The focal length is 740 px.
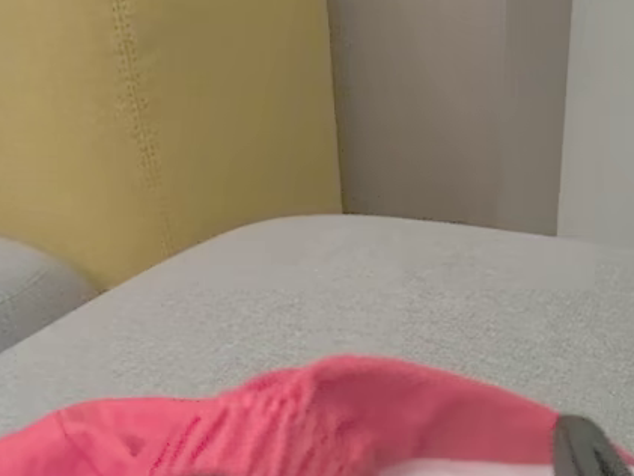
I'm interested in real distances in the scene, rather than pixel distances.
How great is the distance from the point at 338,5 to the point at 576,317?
0.537m

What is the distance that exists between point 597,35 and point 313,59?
0.364 m

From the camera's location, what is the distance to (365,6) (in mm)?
816

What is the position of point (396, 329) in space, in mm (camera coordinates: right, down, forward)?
(43, 49, 394)

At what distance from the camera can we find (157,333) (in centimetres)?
41.1

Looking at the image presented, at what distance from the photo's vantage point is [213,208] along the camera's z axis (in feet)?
2.257

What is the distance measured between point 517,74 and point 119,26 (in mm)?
404

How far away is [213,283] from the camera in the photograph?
47.0cm

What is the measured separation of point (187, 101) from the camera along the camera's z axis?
65.5cm

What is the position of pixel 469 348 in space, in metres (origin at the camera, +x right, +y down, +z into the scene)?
(0.077, 0.055, 0.364)

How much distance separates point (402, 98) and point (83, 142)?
345 millimetres

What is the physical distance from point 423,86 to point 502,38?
9.8 centimetres

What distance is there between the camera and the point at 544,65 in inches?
34.19

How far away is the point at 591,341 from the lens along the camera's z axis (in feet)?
1.193

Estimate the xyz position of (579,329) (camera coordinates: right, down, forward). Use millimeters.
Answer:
(139, 47, 377)

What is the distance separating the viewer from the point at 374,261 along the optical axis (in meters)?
0.485

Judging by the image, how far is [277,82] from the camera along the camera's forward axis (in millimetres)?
753
